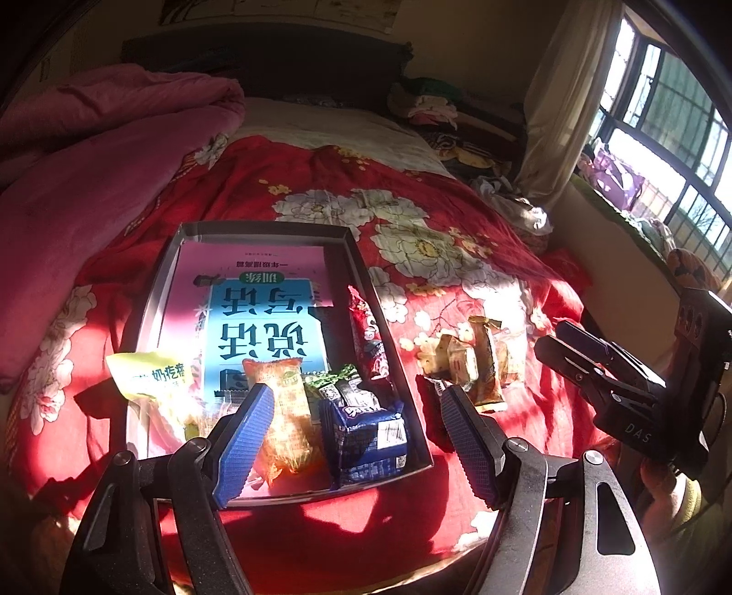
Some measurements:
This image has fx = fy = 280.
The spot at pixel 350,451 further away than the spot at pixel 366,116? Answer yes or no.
No
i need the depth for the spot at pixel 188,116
The spot at pixel 188,116 has a depth from the camera of 496 mm.
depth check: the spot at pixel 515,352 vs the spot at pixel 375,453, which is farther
When the spot at pixel 515,352 and the spot at pixel 375,453 are compared by camera distance, the farther is the spot at pixel 515,352.
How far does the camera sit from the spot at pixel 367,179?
The camera is separated from the spot at pixel 367,179 by 568 mm.
